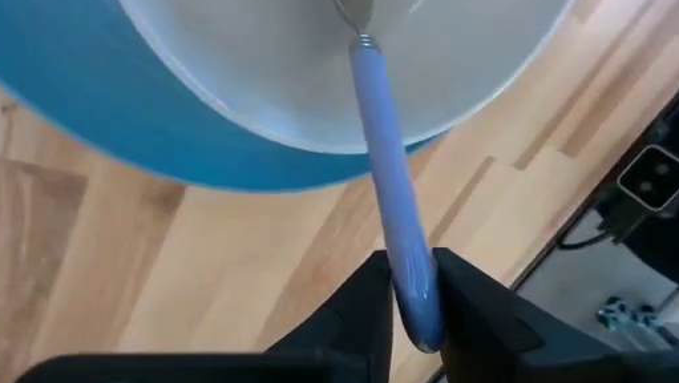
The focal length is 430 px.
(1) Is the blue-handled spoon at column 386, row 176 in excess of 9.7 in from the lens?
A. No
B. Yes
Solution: A.
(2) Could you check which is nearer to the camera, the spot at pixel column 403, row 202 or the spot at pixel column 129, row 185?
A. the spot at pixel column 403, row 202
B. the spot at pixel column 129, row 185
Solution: A.
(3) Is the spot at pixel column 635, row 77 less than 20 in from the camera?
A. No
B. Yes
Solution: B.
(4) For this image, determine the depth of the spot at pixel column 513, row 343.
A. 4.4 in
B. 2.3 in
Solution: B.
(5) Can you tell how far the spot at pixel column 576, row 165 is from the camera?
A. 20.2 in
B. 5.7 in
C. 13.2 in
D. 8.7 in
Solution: C.
